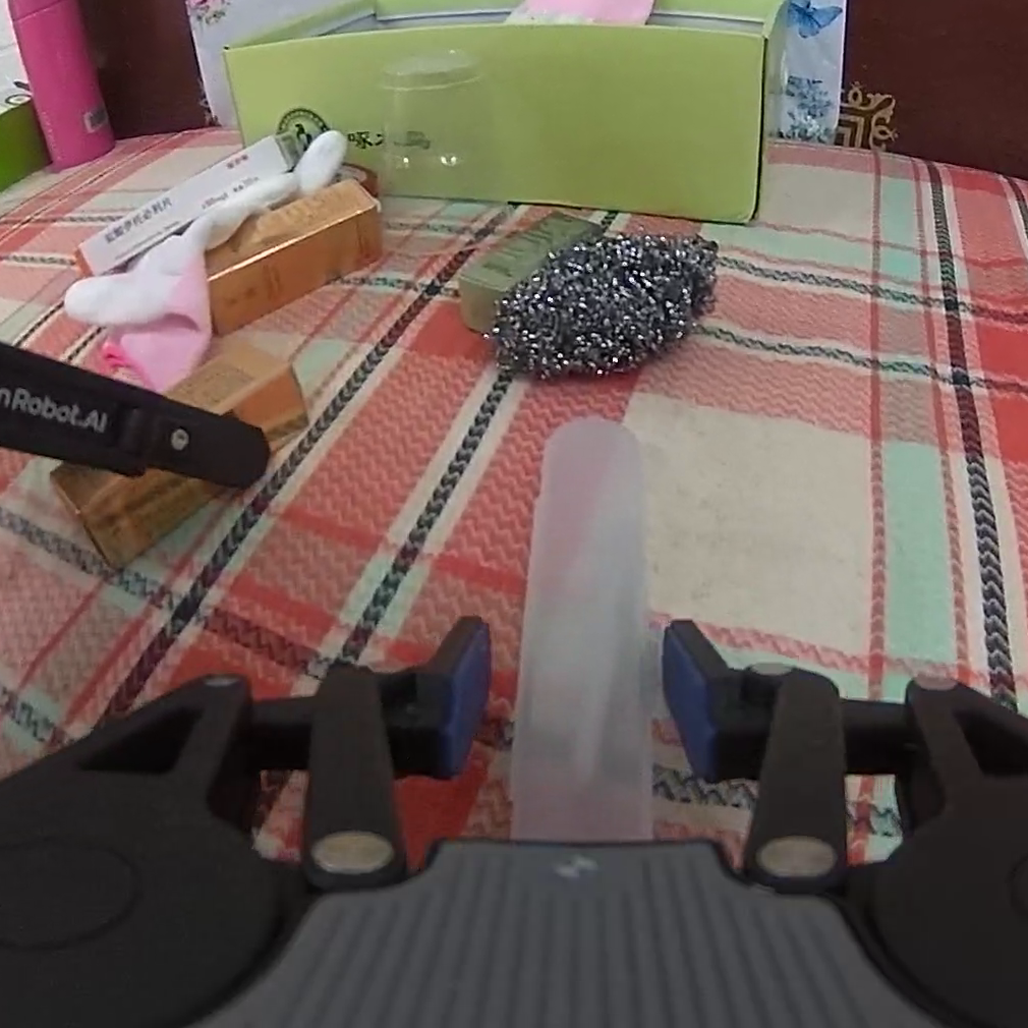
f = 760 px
- The grey metal scourer at [608, 304] is not as close as the pink bottle at [42, 1] to which side edge of the photo, right or left?
- Left.
- If a lamp at the camera lit two equally pale objects, which would get more light, the pink bottle at [42, 1] or the grey metal scourer at [608, 304]?
- The grey metal scourer.
- Scanning this photo from top to bottom, which of the pink bottle at [42, 1] or the grey metal scourer at [608, 304] do you reach last?
- The grey metal scourer.
- If the grey metal scourer at [608, 304] and the pink bottle at [42, 1] swapped places, which one would move rightward in the picture, the grey metal scourer at [608, 304] or the pink bottle at [42, 1]?
- The pink bottle.
- In pixel coordinates where y counts downward from the top row, which of the pink bottle at [42, 1] or the grey metal scourer at [608, 304] has the larger y value?
- The grey metal scourer.
